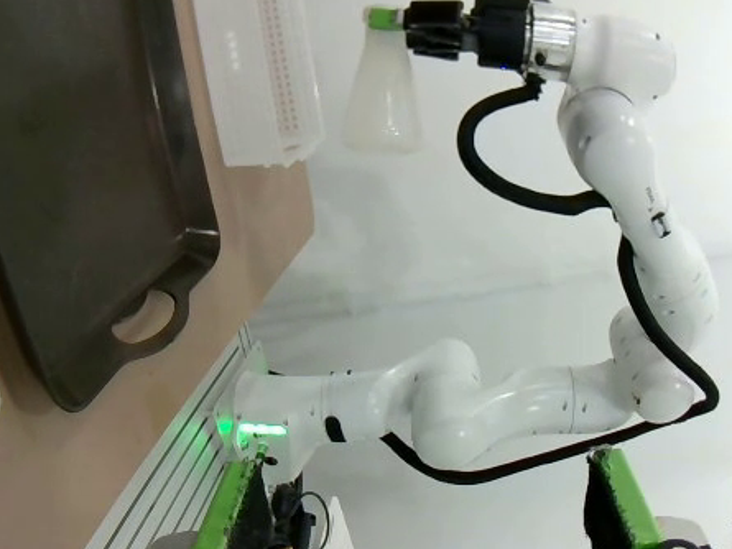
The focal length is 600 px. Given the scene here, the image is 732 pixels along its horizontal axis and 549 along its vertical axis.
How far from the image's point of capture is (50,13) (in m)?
0.353

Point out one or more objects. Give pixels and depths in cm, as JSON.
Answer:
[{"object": "basket", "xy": [259, 41], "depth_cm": 59.0}]

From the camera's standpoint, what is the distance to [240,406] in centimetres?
95.7

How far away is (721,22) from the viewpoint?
3.978 feet

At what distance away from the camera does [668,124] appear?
53.70 inches

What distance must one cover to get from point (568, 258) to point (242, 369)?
104.1 centimetres

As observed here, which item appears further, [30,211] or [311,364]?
[311,364]

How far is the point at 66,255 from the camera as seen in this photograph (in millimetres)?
367

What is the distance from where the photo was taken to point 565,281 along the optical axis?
168.5cm

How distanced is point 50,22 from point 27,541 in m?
0.338

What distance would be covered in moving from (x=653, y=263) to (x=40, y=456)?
64.2cm

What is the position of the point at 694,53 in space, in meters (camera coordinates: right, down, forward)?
(0.816, -0.564, 1.267)

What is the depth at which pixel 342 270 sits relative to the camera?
72.27 inches

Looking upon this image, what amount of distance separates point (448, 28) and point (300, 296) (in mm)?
1361

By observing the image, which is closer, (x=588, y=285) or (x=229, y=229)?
(x=229, y=229)

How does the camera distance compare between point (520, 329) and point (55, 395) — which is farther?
point (520, 329)

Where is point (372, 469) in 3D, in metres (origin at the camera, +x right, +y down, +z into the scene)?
(0.017, 0.659, 1.946)

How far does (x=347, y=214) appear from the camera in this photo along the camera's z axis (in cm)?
176.1
